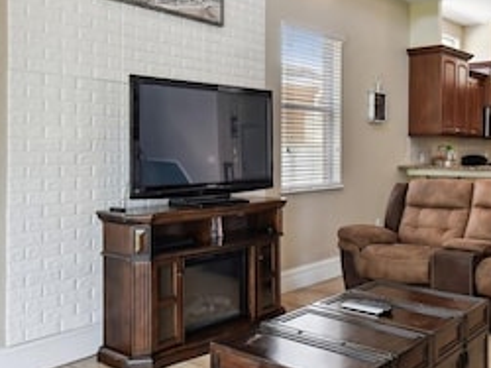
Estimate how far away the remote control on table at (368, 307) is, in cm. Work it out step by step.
Edges: (341, 302), (390, 312)
True span ≈ 22.9 cm
Apparent span = √((390 - 341)² + (312 - 302)²) = 50 px
Focal length ≈ 550 px
Distance from the camera = focal length × true span / apparent span = 550 × 22.9 / 50 = 251.9 cm
